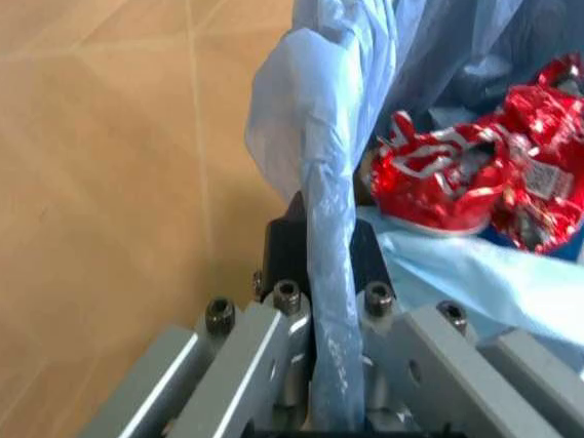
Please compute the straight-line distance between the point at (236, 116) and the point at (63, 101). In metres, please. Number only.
0.296
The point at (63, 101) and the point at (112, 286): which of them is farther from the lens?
point at (63, 101)
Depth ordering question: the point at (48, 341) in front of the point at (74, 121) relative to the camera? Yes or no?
Yes.
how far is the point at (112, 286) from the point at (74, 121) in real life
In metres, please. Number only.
0.241
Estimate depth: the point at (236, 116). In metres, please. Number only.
0.572
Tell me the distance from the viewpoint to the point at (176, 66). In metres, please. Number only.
0.602
